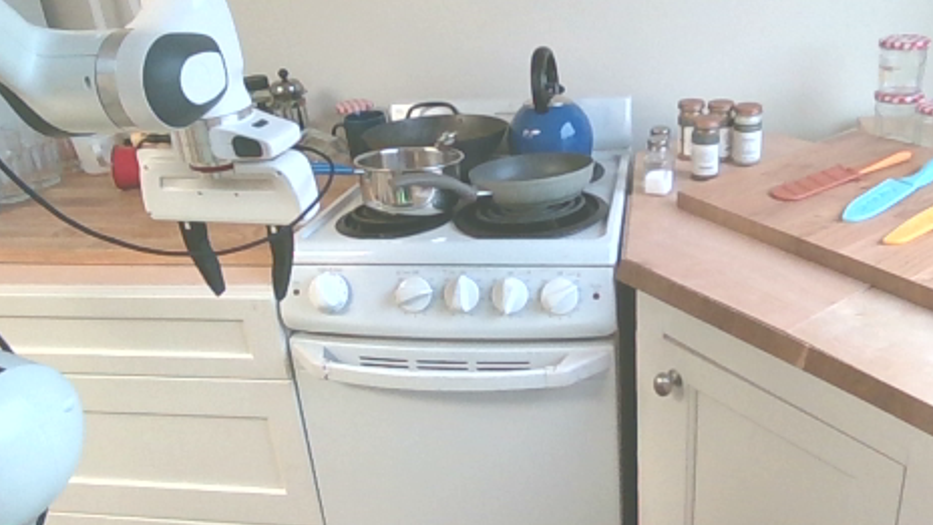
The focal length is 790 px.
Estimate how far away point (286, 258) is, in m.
0.89
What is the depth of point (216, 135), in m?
0.80
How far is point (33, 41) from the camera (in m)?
0.69
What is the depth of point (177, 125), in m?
0.72
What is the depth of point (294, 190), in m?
0.82
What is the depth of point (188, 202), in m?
0.87
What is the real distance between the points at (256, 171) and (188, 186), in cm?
9.6
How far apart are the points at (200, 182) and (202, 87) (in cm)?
16.1
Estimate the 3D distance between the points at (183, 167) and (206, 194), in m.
0.04
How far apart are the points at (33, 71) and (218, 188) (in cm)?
21.0
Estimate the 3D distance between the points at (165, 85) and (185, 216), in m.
0.23
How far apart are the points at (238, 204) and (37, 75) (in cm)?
22.6
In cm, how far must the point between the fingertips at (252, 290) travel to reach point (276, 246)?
8.5
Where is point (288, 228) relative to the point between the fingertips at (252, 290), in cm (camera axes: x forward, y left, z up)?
-4.5, -5.5, 7.3
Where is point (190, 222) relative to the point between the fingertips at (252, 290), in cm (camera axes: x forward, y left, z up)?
-3.4, 5.9, 8.0
